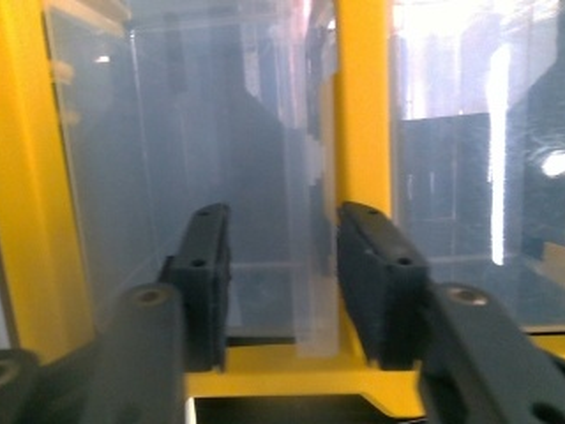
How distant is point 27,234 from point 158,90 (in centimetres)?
5.5

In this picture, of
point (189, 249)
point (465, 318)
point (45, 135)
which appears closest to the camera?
point (465, 318)

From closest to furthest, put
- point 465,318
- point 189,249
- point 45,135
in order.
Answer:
point 465,318, point 189,249, point 45,135

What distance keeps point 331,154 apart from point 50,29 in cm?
8.6

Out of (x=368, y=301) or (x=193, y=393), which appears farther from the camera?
(x=193, y=393)

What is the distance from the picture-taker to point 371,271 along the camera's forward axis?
0.236ft

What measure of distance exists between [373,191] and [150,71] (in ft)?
0.239

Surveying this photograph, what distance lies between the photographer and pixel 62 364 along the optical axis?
0.203ft

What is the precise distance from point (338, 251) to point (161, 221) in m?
0.058

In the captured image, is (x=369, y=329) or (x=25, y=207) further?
(x=25, y=207)

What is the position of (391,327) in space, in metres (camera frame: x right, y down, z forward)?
(0.019, 0.021, 0.070)

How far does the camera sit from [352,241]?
80 mm

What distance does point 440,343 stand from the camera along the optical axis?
0.062 metres

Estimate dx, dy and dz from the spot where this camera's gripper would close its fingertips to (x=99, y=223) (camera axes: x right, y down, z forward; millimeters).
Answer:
(-57, -3, 3)

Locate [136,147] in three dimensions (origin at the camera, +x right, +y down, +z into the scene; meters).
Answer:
(-0.045, -0.020, 0.114)

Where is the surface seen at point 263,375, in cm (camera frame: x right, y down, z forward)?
(-0.5, 4.7, 11.1)

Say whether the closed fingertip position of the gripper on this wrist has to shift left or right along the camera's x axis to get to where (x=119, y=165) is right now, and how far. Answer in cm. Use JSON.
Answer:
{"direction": "left", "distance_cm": 5.0}

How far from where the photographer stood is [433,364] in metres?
0.066

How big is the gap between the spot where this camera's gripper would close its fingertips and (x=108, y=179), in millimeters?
56

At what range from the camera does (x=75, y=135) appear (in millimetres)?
110

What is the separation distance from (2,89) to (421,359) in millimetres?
116

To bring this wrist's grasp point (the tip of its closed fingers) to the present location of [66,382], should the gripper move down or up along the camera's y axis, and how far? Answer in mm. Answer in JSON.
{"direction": "down", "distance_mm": 22}

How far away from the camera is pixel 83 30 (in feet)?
0.349

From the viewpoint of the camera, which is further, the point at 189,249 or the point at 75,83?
the point at 75,83

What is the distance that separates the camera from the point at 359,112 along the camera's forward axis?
0.331 feet

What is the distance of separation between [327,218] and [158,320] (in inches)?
1.81

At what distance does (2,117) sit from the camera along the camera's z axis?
3.72 inches
